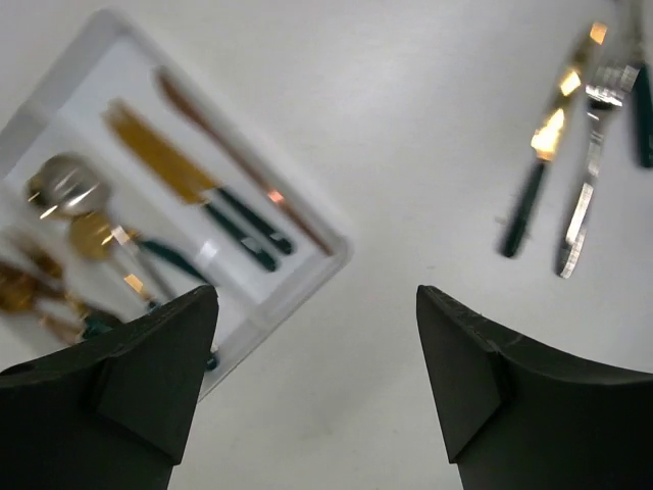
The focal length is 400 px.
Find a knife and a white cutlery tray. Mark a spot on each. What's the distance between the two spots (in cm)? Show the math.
Knife: pixel (547, 137), depth ≈ 32.8 cm
White cutlery tray: pixel (112, 60), depth ≈ 32.8 cm
Offset across the image ≈ 36.6 cm
Depth offset = 32.8 - 32.8 = 0.0 cm
Distance = sqrt(offset across the image^2 + depth offset^2) = sqrt(36.6^2 + 0.0^2) = 36.6 cm
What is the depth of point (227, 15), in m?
0.321
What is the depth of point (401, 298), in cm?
35.8
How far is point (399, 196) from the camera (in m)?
0.342
